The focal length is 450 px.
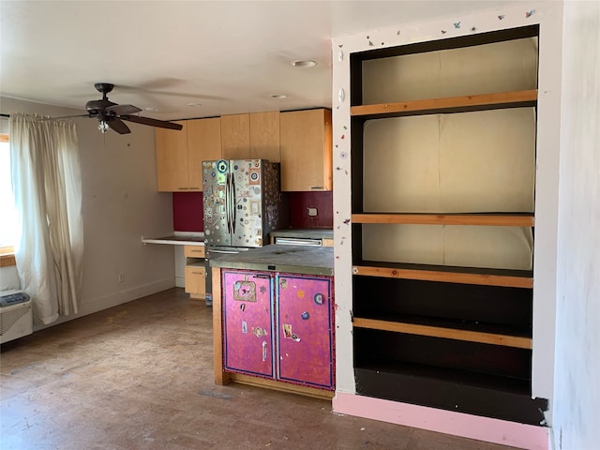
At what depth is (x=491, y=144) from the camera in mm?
2602

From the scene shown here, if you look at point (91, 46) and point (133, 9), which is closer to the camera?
point (133, 9)

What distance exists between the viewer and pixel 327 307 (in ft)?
9.36

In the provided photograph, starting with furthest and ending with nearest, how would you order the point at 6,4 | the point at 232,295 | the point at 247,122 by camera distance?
the point at 247,122
the point at 232,295
the point at 6,4

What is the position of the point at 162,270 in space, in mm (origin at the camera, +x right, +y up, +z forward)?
(-1916, -634, 6246)

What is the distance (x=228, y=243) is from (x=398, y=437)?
3222 mm

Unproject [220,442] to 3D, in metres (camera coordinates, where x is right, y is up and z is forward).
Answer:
(-0.45, -1.22, 2.52)

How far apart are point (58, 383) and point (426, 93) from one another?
328 centimetres

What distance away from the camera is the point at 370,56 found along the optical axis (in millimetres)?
2746

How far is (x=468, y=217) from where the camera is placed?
2410mm

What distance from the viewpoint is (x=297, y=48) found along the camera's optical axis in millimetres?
2881

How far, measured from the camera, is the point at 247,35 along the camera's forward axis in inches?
102

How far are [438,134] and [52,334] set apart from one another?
4.06 m

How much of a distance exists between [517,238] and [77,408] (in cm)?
296

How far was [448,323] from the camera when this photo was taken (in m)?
2.60

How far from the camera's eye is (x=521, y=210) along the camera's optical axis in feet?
8.41

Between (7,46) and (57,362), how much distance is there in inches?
96.9

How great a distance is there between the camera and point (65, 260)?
4.61m

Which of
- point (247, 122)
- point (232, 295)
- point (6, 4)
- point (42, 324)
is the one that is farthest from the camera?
point (247, 122)

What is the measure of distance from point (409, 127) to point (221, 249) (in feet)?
10.3

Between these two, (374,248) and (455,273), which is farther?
(374,248)

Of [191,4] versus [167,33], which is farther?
[167,33]

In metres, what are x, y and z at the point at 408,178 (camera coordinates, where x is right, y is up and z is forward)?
(0.68, 0.29, 2.81)
